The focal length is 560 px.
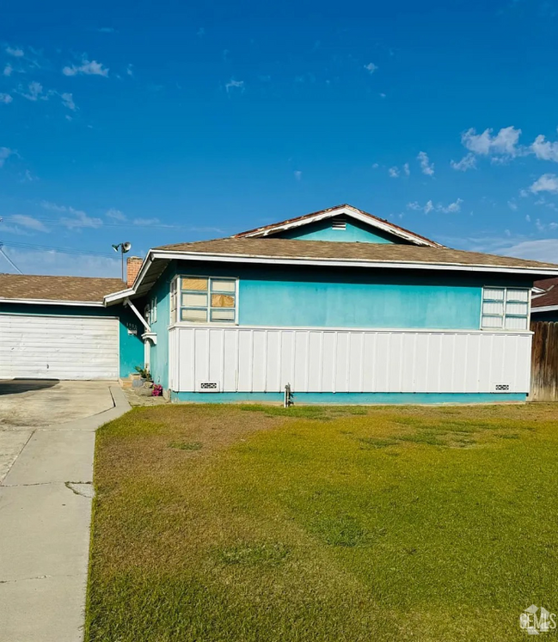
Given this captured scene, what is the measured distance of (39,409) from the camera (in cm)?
1092

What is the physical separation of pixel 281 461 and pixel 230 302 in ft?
19.7

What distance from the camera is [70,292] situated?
66.3 feet

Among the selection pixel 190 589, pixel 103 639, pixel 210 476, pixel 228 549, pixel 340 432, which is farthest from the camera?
pixel 340 432

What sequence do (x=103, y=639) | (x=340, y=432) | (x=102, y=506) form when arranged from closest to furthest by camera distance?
(x=103, y=639) < (x=102, y=506) < (x=340, y=432)

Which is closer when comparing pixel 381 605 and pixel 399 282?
pixel 381 605

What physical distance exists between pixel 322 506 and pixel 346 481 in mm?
897

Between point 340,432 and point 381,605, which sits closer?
point 381,605

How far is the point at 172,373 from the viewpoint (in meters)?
12.2

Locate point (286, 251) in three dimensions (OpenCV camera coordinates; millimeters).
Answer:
(175, -1579, 12618)

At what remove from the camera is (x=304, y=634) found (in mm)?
2880

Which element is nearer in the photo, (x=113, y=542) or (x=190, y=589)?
(x=190, y=589)

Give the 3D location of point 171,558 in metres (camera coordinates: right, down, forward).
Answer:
(-0.73, 1.61, 3.78)

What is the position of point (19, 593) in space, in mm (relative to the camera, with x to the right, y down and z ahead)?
(-1542, 1619, 3307)

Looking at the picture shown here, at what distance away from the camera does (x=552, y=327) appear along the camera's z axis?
14229 millimetres

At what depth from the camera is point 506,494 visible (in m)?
5.33

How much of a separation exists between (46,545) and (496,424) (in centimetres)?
812

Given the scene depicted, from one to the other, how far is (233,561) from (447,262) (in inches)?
398

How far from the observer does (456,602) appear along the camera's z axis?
3254 millimetres

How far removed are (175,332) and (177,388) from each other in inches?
48.0

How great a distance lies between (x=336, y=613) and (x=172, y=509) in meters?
2.11

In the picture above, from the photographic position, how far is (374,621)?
9.91 ft

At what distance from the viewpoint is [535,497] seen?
5.28 metres
